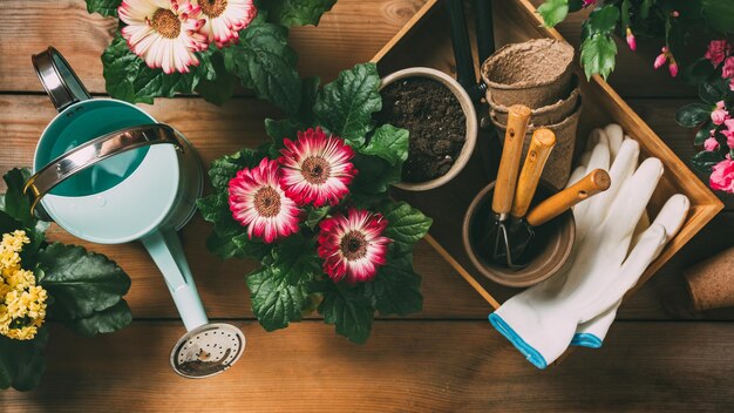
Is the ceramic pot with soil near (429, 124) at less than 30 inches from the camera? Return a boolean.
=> False
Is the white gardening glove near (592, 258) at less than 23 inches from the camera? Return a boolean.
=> False
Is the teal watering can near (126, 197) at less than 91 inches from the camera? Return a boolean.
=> True
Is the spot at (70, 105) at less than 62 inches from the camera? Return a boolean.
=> True
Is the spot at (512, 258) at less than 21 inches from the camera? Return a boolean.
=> False
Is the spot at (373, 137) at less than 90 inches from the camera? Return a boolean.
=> True
